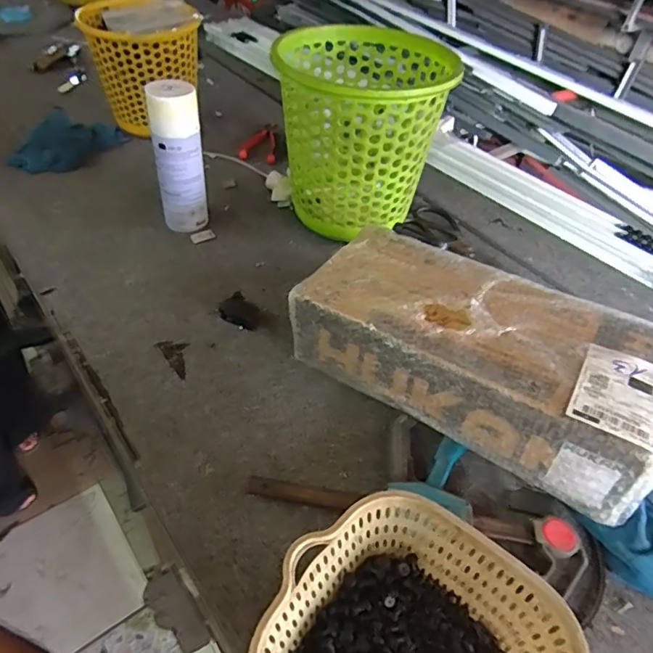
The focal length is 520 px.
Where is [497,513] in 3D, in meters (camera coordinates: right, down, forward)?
(0.169, 0.184, 0.508)

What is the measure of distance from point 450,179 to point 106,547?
4.706 ft

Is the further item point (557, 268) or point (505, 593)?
point (557, 268)

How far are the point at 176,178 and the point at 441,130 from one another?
0.60 metres

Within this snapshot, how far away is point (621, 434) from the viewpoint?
419 mm

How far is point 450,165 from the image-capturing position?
100.2 cm

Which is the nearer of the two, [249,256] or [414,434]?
[414,434]

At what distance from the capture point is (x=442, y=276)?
0.58 metres

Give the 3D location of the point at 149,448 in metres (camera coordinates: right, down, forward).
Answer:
(-0.184, 0.127, 0.534)

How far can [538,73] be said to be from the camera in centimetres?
225.5

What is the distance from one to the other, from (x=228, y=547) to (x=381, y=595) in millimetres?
144

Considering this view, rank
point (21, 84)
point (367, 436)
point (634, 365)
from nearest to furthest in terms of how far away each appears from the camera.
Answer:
point (634, 365) → point (367, 436) → point (21, 84)

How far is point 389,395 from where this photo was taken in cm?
54.1

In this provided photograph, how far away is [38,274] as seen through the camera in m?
0.70

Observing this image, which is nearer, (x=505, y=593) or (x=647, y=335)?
(x=505, y=593)

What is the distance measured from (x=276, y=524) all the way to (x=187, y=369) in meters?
0.21

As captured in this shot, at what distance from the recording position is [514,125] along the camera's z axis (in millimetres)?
2004

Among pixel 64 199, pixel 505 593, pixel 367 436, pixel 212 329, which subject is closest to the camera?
pixel 505 593

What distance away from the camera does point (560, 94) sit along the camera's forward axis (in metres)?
2.10

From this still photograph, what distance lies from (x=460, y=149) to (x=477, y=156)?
3.7cm

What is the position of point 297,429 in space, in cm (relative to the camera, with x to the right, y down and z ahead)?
(-3.2, 11.3, 56.1)

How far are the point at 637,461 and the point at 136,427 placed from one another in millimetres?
474

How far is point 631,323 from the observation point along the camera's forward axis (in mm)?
518
